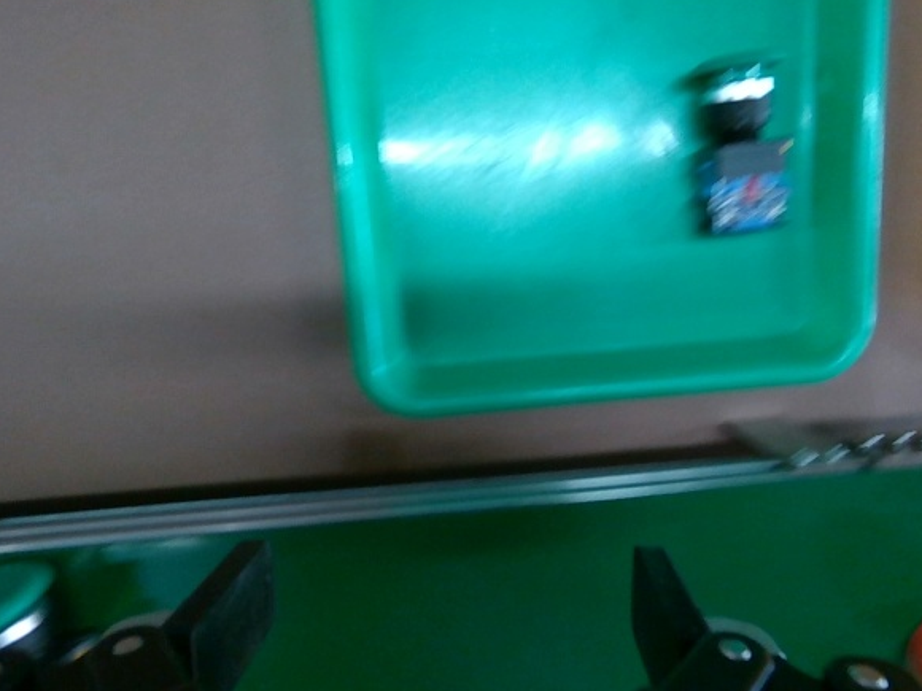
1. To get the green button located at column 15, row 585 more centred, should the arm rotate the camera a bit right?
no
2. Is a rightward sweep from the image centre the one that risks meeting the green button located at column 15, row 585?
no
